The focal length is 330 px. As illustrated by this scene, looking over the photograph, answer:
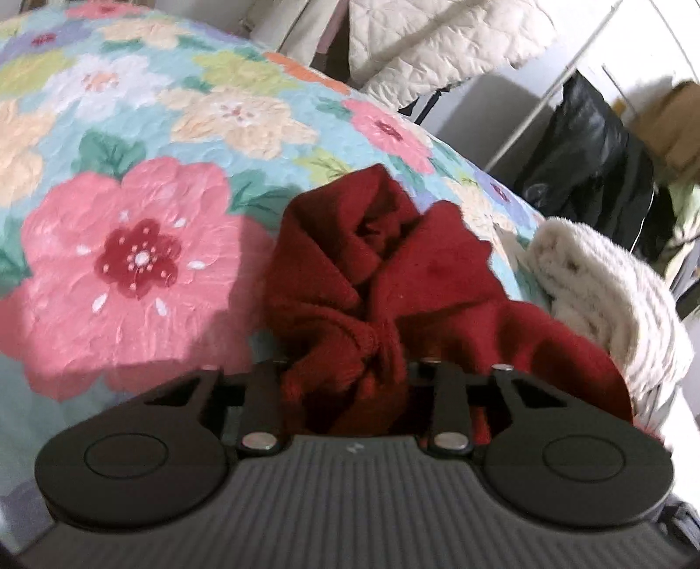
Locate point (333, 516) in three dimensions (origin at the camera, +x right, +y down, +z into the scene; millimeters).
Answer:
(-3, 40, 43)

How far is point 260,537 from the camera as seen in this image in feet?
0.121

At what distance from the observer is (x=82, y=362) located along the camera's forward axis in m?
0.094

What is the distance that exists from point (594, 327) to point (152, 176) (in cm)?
41.6

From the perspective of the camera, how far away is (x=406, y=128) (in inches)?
18.72

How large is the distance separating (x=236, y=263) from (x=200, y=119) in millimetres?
153

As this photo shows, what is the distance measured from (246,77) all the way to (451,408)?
1.324 feet

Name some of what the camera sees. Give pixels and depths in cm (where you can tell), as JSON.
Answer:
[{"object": "floral quilt", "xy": [131, 262], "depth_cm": 13.2}, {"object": "white quilted jacket", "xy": [438, 40], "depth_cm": 53.9}, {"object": "crumpled dark red knit garment", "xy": [393, 271]}, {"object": "folded cream fluffy garment", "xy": [603, 297], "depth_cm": 27.0}]

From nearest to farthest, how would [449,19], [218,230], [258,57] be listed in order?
[218,230], [258,57], [449,19]

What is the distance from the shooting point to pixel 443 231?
175 millimetres

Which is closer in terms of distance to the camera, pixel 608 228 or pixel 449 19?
pixel 449 19

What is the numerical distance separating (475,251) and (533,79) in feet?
3.757

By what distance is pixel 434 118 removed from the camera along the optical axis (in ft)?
3.473

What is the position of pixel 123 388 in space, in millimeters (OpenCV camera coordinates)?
(-90, 45, 99)

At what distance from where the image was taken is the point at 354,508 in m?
0.045

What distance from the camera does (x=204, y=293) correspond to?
0.144 m

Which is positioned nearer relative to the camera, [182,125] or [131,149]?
[131,149]

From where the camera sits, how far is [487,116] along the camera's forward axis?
1.021 meters
